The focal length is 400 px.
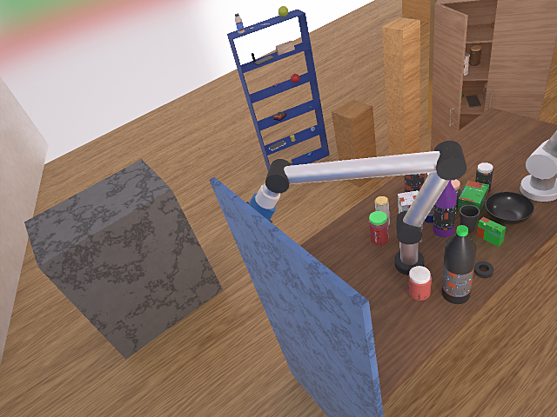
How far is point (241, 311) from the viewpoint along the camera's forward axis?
8.210 feet

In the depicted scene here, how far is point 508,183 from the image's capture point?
1.671 m

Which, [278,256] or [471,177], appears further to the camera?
[471,177]

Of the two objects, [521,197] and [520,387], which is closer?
[521,197]

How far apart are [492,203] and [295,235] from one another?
1.518m

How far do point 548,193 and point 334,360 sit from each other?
3.489 ft

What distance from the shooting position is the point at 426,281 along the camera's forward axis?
4.252ft

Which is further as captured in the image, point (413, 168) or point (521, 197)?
point (521, 197)

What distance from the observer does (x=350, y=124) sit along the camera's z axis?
2778 mm

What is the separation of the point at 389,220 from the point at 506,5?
1.522 metres

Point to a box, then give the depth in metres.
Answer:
[473,195], 1.575 metres

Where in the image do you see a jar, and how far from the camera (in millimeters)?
[419,282], 1295 millimeters

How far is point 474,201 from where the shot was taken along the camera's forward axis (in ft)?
5.074

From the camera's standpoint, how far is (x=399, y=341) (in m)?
1.266

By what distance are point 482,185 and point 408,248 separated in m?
0.493

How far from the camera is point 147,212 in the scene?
207.4cm

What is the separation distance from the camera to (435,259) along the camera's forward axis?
57.87 inches

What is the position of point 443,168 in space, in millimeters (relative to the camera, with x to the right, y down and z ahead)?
(463, -111, 1119)

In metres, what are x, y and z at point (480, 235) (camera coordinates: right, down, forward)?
(0.755, 0.102, 1.488)
